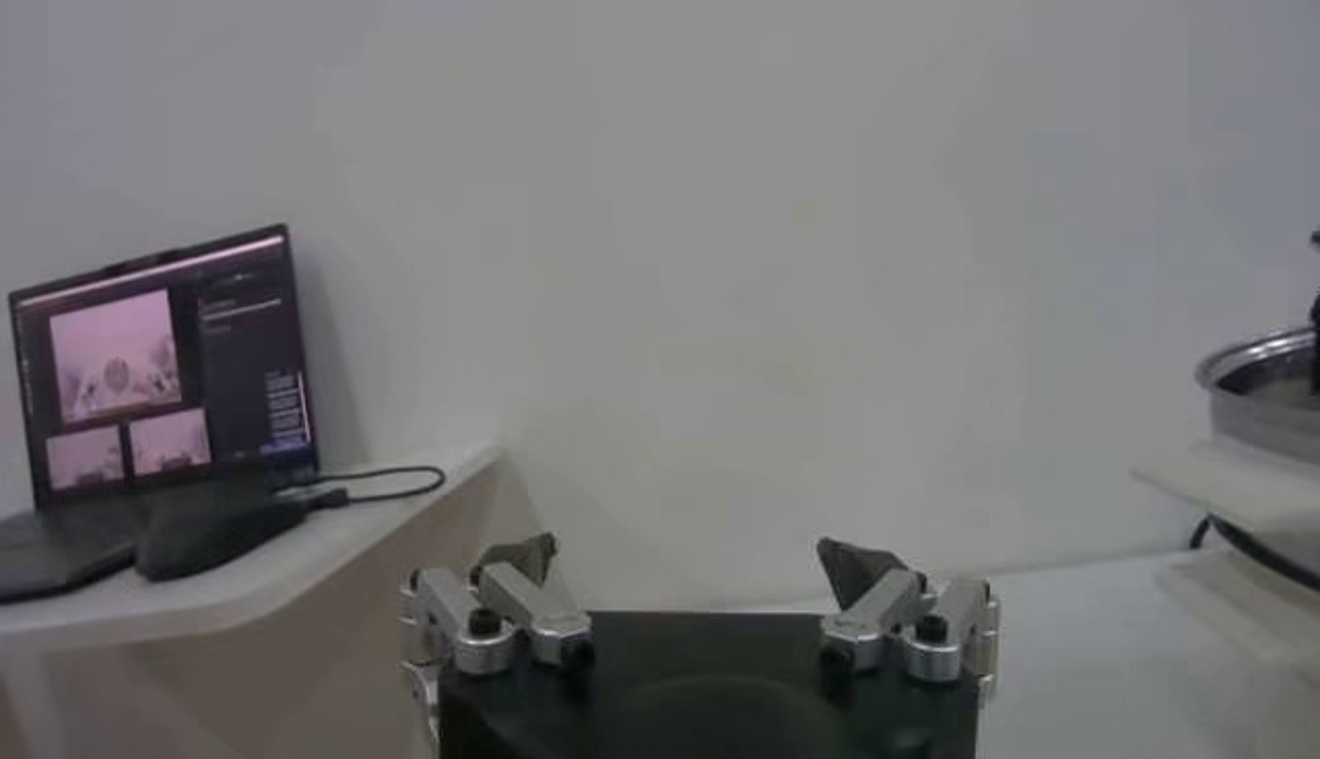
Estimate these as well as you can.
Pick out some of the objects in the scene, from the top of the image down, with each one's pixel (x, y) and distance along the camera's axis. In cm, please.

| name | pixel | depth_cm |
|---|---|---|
| black laptop | [174, 378] | 72.1 |
| black cable | [335, 498] | 52.6 |
| black computer mouse | [186, 539] | 41.8 |
| black cable | [1238, 539] | 30.8 |

